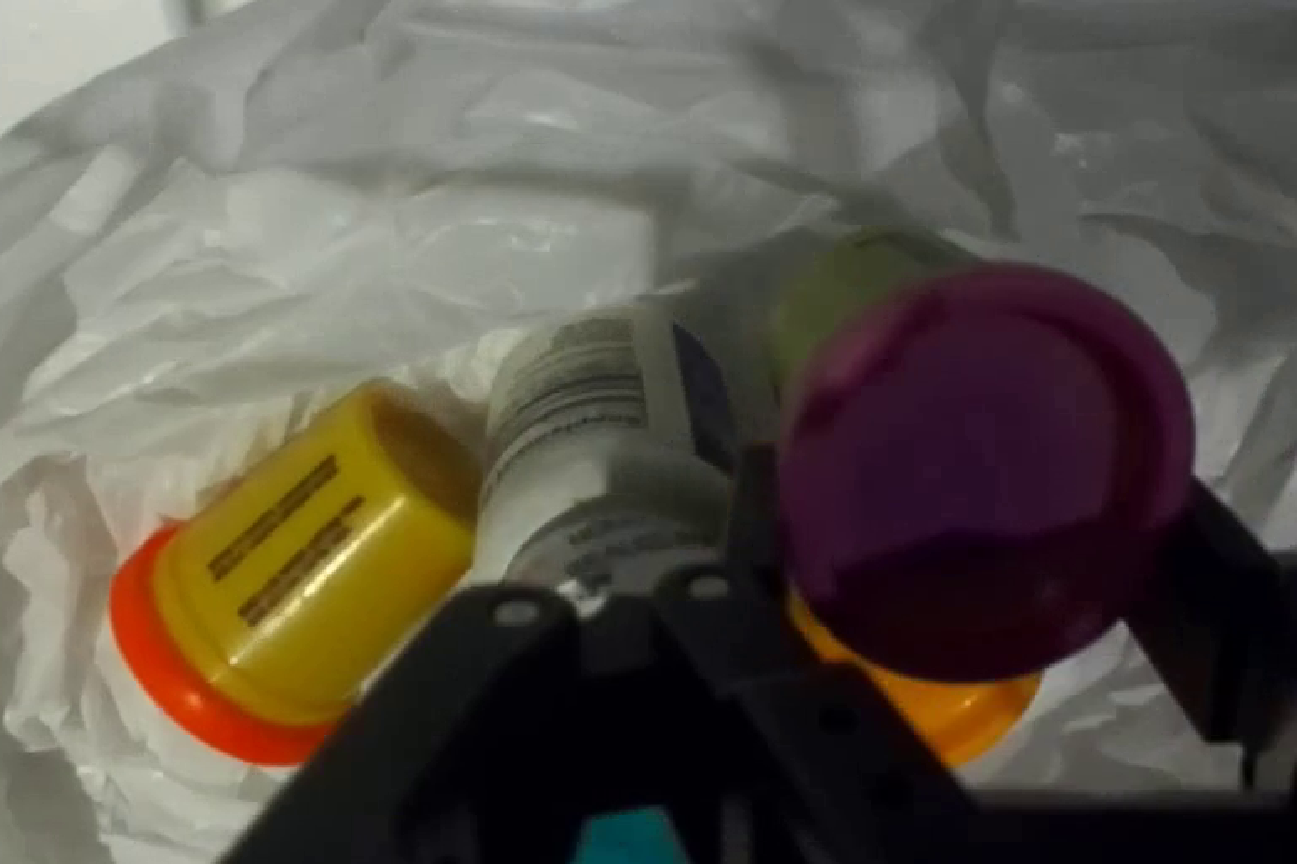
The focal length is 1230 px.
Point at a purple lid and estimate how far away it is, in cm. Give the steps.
Pixel: (987, 473)
Edges: (985, 262), (985, 681)
Apparent span = 681 - 262 = 419 px
Actual span ≈ 5.2 cm
Depth = focal length · actual span / apparent span = 1230 · 5.2 / 419 = 15.3 cm
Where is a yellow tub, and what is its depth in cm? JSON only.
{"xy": [317, 566], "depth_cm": 21.1}
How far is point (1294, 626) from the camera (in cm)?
11.7
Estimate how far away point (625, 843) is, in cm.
23.2
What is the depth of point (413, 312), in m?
0.21
